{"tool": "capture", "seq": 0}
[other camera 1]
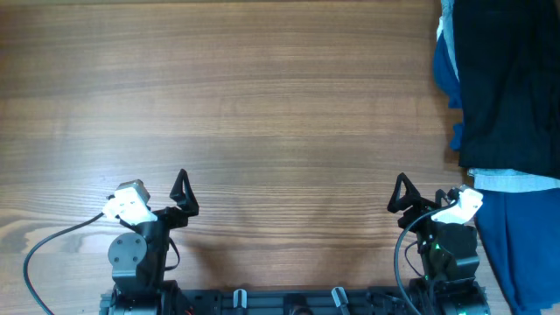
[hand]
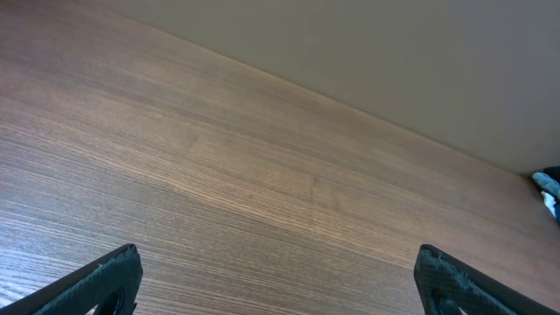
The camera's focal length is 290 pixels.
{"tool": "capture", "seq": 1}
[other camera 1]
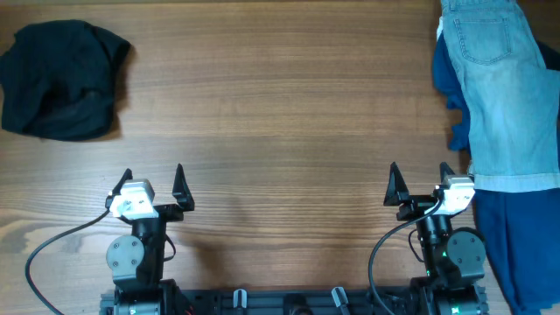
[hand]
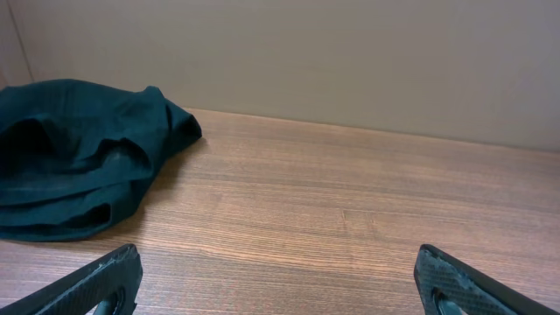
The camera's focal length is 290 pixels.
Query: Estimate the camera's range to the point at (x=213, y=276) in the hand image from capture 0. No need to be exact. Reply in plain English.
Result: I'd estimate 0.24 meters.
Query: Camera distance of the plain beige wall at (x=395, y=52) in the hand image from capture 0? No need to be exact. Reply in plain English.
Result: Roughly 0.55 meters from the viewpoint.
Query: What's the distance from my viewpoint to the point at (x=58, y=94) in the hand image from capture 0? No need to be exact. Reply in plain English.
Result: Depth: 0.34 meters.
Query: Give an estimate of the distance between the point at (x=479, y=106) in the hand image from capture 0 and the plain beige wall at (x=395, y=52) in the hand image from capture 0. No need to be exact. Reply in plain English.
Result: About 0.23 meters, straight-line.
